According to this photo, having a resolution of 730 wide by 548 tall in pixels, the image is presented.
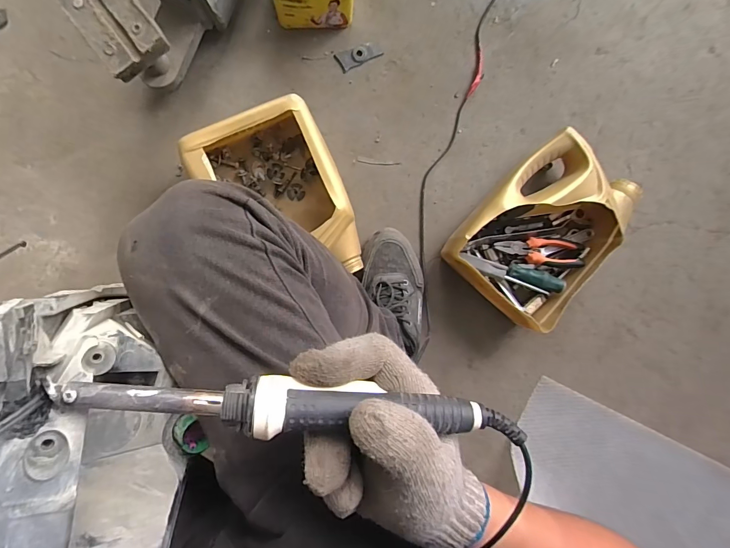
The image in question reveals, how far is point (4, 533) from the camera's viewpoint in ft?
0.47

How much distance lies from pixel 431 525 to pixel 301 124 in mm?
525

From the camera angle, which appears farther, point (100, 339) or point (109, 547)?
point (100, 339)

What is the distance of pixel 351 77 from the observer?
2.165 feet

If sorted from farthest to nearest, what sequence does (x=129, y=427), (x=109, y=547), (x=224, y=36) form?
(x=224, y=36), (x=129, y=427), (x=109, y=547)

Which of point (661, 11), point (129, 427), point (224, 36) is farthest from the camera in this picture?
point (661, 11)

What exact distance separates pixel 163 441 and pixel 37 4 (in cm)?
77.5

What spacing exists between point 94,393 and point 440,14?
0.76 metres

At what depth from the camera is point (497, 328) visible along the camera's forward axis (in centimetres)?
72.4

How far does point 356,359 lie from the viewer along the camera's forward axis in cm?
20.6

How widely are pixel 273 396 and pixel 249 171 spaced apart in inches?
21.13

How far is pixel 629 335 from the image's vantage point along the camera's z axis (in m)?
0.76

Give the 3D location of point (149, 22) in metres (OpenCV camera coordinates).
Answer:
(-0.273, -0.318, 0.465)

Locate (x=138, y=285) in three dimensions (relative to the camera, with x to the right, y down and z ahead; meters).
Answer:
(-0.153, 0.008, 0.252)

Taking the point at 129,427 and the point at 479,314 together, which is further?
the point at 479,314

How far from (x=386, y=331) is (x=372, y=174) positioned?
30.1 cm

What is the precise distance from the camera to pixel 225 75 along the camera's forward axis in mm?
646

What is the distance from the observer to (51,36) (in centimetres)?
61.4

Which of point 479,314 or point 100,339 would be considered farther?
point 479,314

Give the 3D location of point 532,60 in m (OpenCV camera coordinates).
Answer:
(0.297, -0.383, 0.685)

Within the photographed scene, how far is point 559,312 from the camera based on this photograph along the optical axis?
64.0cm

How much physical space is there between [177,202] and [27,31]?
666mm

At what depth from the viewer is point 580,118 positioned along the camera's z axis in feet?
2.31
